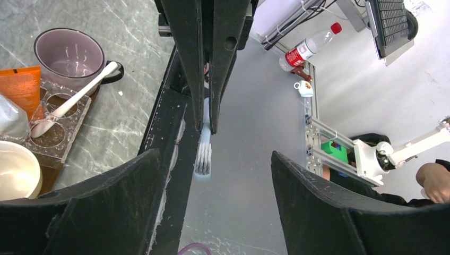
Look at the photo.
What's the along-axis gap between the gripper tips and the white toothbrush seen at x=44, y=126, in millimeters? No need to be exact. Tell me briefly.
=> About 112 mm.
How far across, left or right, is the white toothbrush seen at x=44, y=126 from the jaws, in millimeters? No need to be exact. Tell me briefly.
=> Probably 238 mm left.
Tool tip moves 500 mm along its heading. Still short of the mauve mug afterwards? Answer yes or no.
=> no
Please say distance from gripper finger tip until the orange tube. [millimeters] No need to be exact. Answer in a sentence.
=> It measures 261 mm.
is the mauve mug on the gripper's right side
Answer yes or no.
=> no
